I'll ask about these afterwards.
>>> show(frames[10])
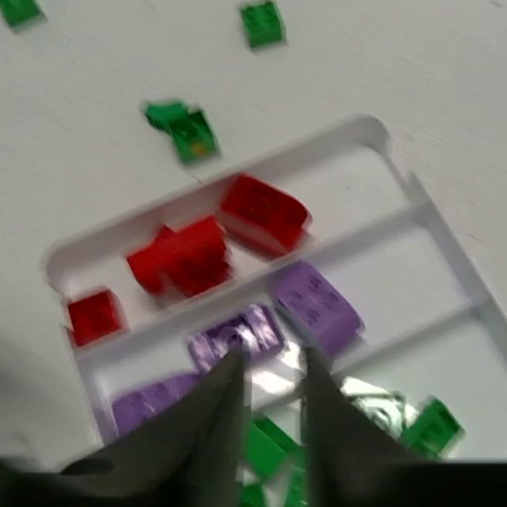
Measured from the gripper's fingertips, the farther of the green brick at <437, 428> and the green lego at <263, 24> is the green lego.
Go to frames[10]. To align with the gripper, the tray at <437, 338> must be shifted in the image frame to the left.
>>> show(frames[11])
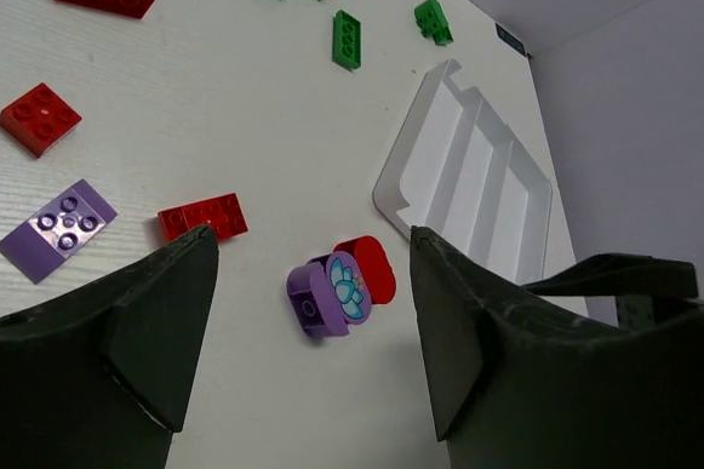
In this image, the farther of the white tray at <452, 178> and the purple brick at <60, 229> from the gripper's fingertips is the white tray.
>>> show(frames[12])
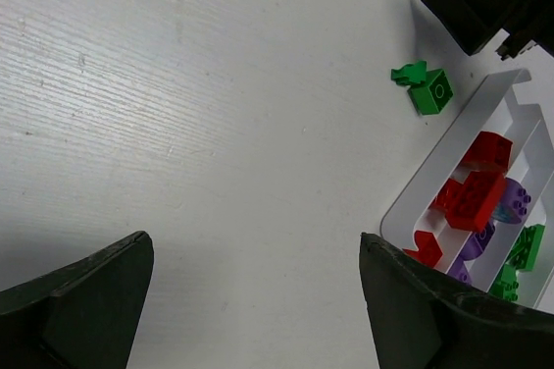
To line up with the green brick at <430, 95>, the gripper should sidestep right.
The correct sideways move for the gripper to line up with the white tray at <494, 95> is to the right.
